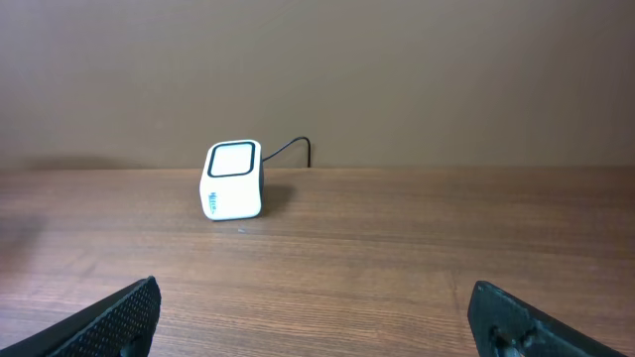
What's the depth to the spot at pixel x=566, y=20? Answer: 18.5 inches or so.
Estimate the real-world distance between the spot at pixel x=512, y=74 and the spot at pixel x=114, y=95. Answer: Roughly 29.4 inches in a straight line.
Tell me how far into the scene the spot at pixel x=512, y=74 sits, measured from the camera. Answer: 20.2 inches from the camera.
The spot at pixel x=213, y=338 is how far from the camera? Answer: Roughly 11.9 inches.
